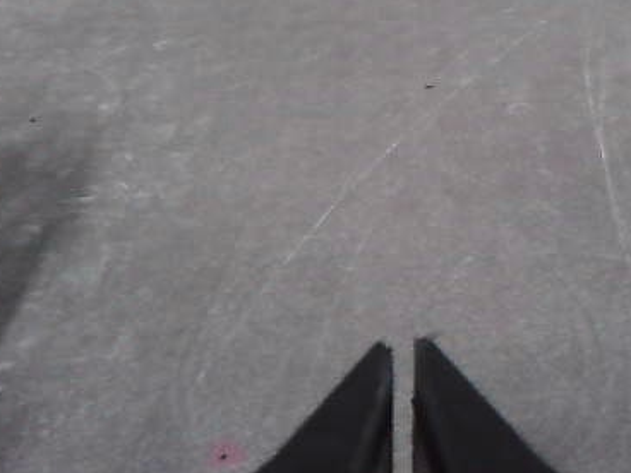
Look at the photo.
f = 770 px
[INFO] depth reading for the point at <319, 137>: 413 mm
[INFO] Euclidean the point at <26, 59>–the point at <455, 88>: 284 mm
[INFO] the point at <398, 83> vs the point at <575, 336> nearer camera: the point at <575, 336>
